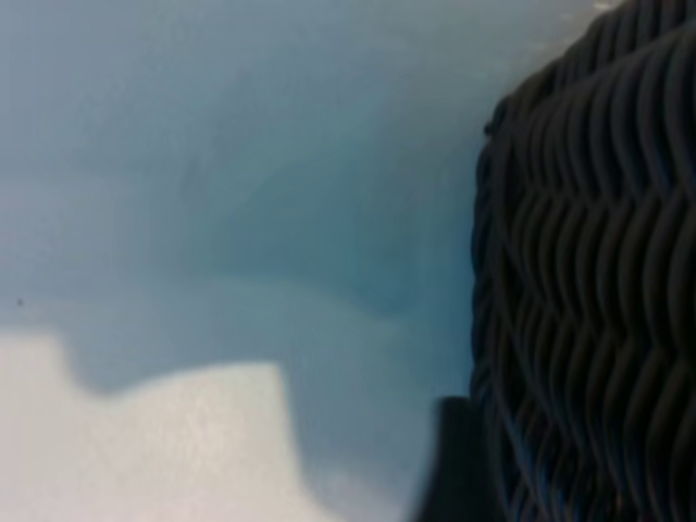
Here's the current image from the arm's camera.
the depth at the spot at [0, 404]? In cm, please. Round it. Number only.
9

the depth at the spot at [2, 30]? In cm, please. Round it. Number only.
8

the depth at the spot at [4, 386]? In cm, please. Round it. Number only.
9

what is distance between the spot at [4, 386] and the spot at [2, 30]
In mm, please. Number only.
56

